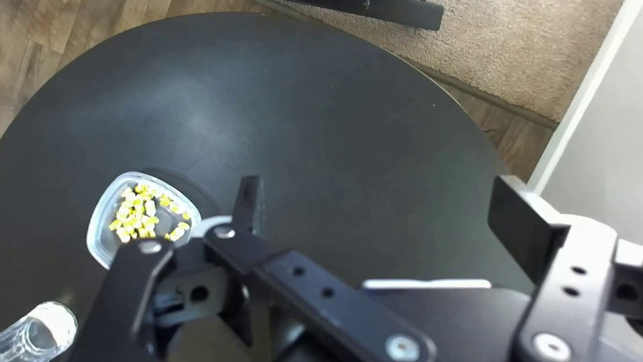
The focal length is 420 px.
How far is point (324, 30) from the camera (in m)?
0.701
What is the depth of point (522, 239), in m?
0.138
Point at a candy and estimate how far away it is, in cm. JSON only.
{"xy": [138, 212], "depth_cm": 74.6}
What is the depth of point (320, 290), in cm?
8.7
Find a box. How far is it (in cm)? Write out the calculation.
Location: (97, 233)
Endpoints: (88, 230), (187, 198)
Size in pixels = sqrt((187 - 88)^2 + (230 - 198)^2) = 104 px
True size ≈ 18.5 cm
Distance from the camera = focal length * true size / size in pixels = 420 * 18.5 / 104 = 74.7 cm
